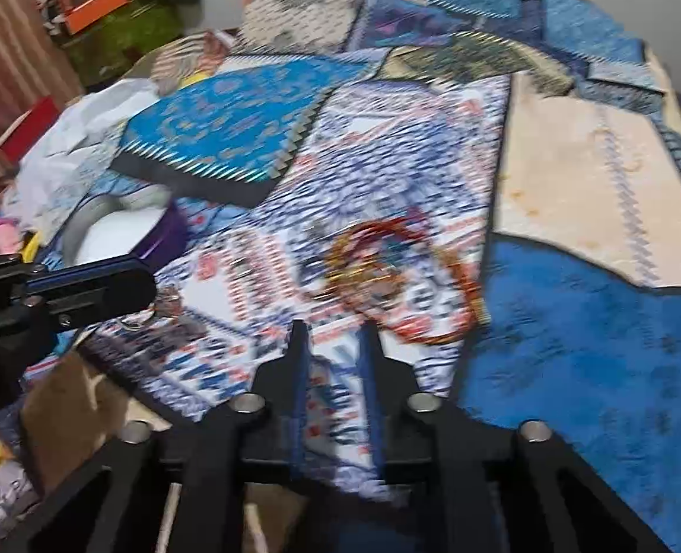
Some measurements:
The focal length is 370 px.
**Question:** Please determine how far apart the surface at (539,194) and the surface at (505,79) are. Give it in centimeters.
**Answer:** 12.0 centimeters

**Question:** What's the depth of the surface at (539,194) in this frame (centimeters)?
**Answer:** 19.3 centimeters from the camera.

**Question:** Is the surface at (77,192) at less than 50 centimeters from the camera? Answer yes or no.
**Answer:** yes

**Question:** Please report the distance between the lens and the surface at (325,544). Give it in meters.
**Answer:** That's 0.085 meters.

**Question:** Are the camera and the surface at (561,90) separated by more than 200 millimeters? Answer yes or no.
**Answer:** yes

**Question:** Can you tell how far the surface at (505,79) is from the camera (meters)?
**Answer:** The depth is 0.243 meters.

